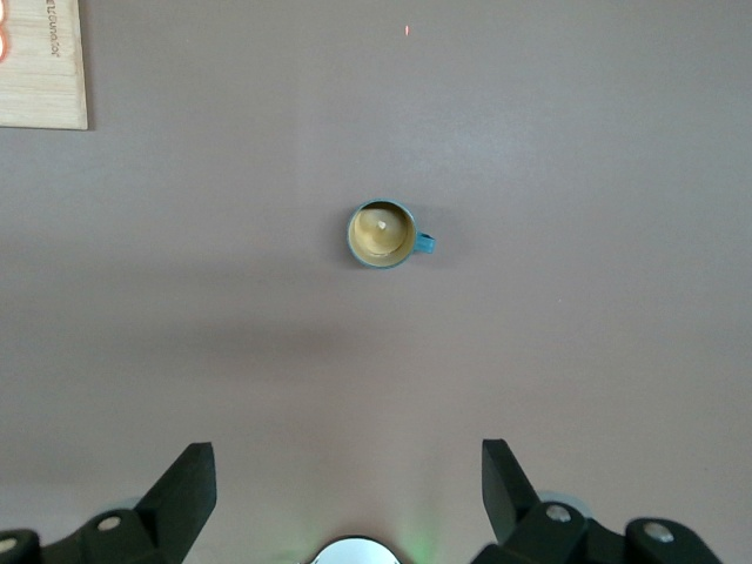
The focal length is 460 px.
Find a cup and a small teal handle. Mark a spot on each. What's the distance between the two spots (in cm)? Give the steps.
Cup: at (384, 235), depth ≈ 62.2 cm
Small teal handle: at (424, 241), depth ≈ 61.5 cm
Offset across the image ≈ 5.5 cm
Depth offset = 62.2 − 61.5 = 0.7 cm
Straight-line distance = √(offset across the image² + depth offset²) = √(5.5² + 0.7²) = 5.5 cm
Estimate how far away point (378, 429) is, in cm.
68.3
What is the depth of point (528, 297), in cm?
64.2
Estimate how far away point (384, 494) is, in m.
0.704
